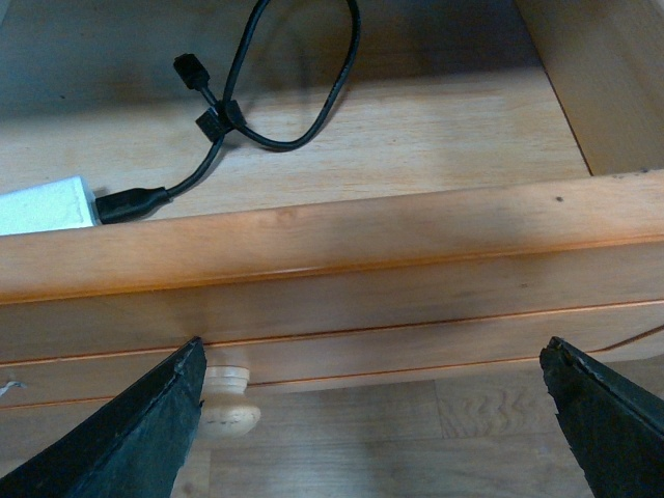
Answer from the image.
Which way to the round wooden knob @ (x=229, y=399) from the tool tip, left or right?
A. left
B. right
A. left
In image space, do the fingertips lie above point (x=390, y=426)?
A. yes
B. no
A. yes
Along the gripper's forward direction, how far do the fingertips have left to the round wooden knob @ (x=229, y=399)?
0.8cm
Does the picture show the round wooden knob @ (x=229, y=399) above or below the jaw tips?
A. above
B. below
B. below
